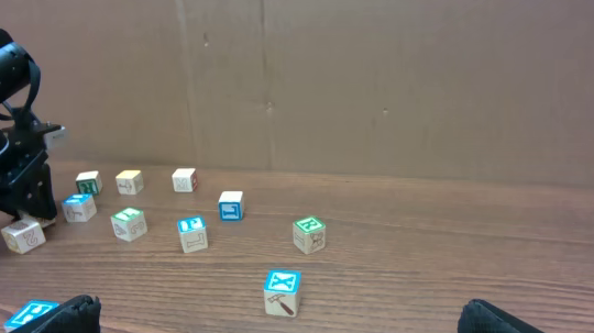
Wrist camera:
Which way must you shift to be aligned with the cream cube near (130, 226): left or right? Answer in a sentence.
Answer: In the photo, the cream cube near (130, 226) is found to the left of the gripper.
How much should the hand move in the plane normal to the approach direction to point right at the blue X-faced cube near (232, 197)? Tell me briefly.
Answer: The gripper should go 8.1 cm left and 14.8 cm down.
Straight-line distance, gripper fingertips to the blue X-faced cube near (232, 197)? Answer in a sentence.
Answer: From the end effector fingertips to the blue X-faced cube near (232, 197) it is 40.6 cm.
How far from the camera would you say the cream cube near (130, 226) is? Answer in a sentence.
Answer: The camera is separated from the cream cube near (130, 226) by 45.3 cm.
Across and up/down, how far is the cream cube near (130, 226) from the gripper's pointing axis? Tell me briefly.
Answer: Move the gripper 20.5 cm left and 16.5 cm down.
